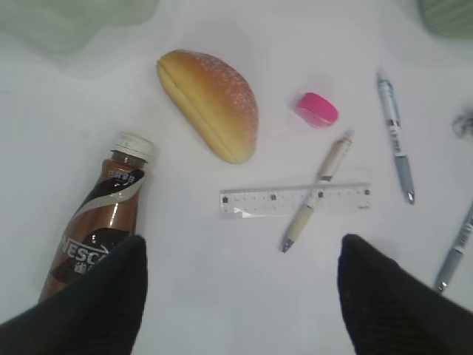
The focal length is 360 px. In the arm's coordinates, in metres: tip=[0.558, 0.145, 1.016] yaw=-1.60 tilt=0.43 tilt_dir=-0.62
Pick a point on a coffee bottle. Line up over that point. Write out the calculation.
Coffee bottle: at (104, 221)
Where the gripper would land: (178, 194)
Error right in the image ≈ -0.064 m
Error up in the image ≈ -0.016 m
Image right, in the arm's axes = (cos(yaw), sin(yaw)) = (cos(-1.60), sin(-1.60)) = (-0.029, -1.000)
Image up, in the arm's axes = (-sin(yaw), cos(yaw)) = (1.000, -0.029)
Move = error right × image right + error up × image up = -0.064 × (-0.029, -1.000) + (-0.016) × (1.000, -0.029) = (-0.014, 0.064) m
Goal = tip + move = (0.558, 0.145) + (-0.014, 0.064) = (0.544, 0.209) m
Length of the move = √((-0.014)² + 0.064²) = 0.066 m
Already lined up (within 0.02 m)? 0.066 ≥ 0.02, so no
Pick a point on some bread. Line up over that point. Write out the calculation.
Bread: at (209, 92)
Where the gripper would land: (178, 194)
Error right in the image ≈ 0.019 m
Error up in the image ≈ 0.091 m
Image right, in the arm's axes = (cos(yaw), sin(yaw)) = (cos(-1.60), sin(-1.60)) = (-0.029, -1.000)
Image up, in the arm's axes = (-sin(yaw), cos(yaw)) = (1.000, -0.029)
Move = error right × image right + error up × image up = 0.019 × (-0.029, -1.000) + 0.091 × (1.000, -0.029) = (0.090, -0.022) m
Goal = tip + move = (0.558, 0.145) + (0.090, -0.022) = (0.648, 0.123) m
Length of the move = √(0.090² + (-0.022)²) = 0.093 m
Already lined up (within 0.02 m)? 0.093 ≥ 0.02, so no
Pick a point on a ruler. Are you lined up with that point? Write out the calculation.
Ruler: at (327, 197)
Where the gripper would land: (178, 194)
Error right in the image ≈ 0.157 m
Error up in the image ≈ -0.005 m
Image right, in the arm's axes = (cos(yaw), sin(yaw)) = (cos(-1.60), sin(-1.60)) = (-0.029, -1.000)
Image up, in the arm's axes = (-sin(yaw), cos(yaw)) = (1.000, -0.029)
Move = error right × image right + error up × image up = 0.157 × (-0.029, -1.000) + (-0.005) × (1.000, -0.029) = (-0.010, -0.157) m
Goal = tip + move = (0.558, 0.145) + (-0.010, -0.157) = (0.548, -0.012) m
Length of the move = √((-0.010)² + (-0.157)²) = 0.157 m
Lined up (within 0.02 m)? 0.157 ≥ 0.02, so no
